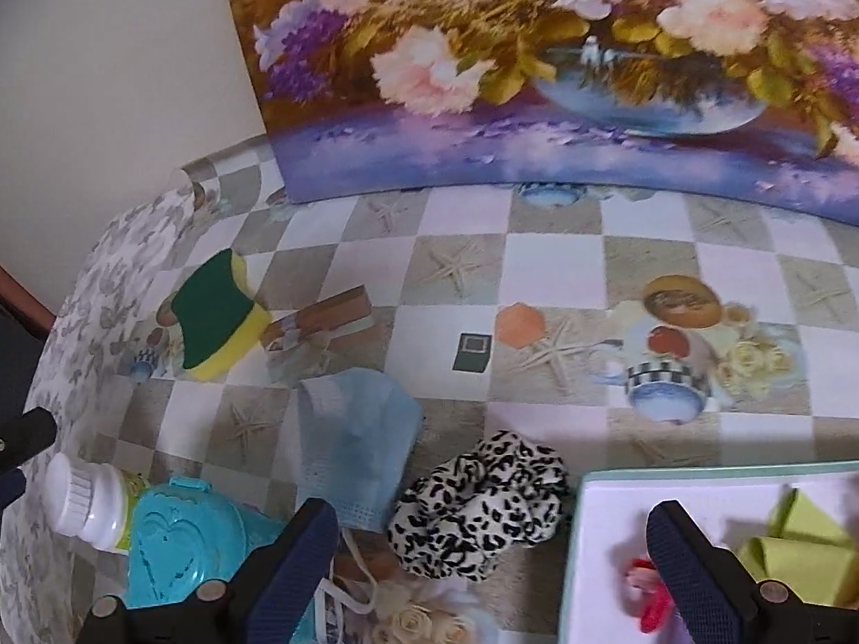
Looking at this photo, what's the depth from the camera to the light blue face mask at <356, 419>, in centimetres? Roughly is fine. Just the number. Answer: 19
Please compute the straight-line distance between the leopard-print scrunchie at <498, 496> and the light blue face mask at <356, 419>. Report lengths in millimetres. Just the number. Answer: 74
